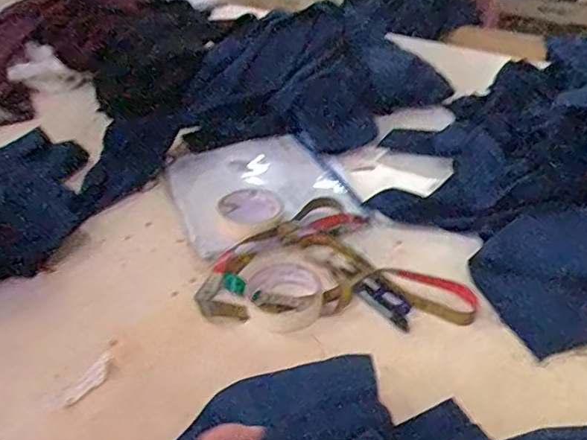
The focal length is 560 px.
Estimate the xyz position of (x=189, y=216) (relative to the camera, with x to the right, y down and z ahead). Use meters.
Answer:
(-0.137, -0.005, 0.743)

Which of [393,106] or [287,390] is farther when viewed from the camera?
[393,106]

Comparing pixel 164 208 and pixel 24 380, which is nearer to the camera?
pixel 24 380

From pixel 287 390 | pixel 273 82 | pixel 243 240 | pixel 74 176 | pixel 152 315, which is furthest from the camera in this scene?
pixel 273 82

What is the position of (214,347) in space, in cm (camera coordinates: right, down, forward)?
(-8.1, 13.0, 57.4)

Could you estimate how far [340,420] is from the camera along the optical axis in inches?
16.57

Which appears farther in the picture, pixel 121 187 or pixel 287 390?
pixel 121 187

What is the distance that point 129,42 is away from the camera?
125.5 cm

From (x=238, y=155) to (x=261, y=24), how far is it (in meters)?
0.285

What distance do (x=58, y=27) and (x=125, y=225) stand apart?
2.146 ft

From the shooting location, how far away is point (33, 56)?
121.7 centimetres

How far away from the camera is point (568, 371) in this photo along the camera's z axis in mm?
522

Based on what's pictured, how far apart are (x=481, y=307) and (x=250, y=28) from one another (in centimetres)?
68.6

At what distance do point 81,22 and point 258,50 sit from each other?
449 mm

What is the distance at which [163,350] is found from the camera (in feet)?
1.874

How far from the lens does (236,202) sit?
744 millimetres

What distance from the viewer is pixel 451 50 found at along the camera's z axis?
3.949 feet

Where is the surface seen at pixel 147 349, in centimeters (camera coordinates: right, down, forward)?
(-14.9, 13.2, 57.4)

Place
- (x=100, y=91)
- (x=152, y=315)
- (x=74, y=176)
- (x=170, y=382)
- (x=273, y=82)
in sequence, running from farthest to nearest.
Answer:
1. (x=100, y=91)
2. (x=273, y=82)
3. (x=74, y=176)
4. (x=152, y=315)
5. (x=170, y=382)

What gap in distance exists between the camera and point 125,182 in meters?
0.877

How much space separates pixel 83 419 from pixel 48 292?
0.701 feet

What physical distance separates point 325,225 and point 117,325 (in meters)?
0.272

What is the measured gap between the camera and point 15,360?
1.906 feet
